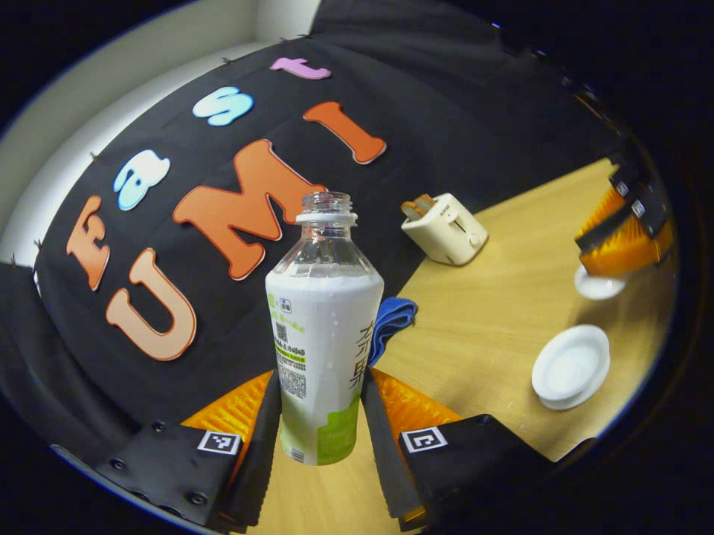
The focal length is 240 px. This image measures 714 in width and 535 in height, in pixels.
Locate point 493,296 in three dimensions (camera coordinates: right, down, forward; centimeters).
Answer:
(24.8, 5.5, 37.4)

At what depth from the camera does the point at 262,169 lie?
0.544 metres

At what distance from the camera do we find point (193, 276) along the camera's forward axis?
1.584ft

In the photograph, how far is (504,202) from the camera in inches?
23.10

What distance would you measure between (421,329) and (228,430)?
1.521ft

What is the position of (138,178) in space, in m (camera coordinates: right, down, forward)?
(-0.689, -0.347, 0.471)

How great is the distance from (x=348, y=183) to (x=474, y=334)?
1.732ft

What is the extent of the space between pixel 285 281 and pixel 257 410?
0.229ft

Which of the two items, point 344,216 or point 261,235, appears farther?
point 261,235

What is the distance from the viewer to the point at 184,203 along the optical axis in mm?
484

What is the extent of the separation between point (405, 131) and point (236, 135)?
0.539 metres

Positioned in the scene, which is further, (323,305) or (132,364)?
(132,364)

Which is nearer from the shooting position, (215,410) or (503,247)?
(215,410)

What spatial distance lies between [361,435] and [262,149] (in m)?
0.776

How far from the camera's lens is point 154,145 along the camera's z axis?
491mm

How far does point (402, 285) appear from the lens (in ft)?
2.297

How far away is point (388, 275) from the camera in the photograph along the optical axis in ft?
2.224

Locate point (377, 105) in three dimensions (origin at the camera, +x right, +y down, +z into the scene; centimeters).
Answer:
(10.5, -64.7, 65.3)

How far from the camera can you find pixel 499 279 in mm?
392

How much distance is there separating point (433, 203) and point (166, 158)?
2.663 feet

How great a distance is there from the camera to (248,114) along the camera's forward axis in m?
0.542
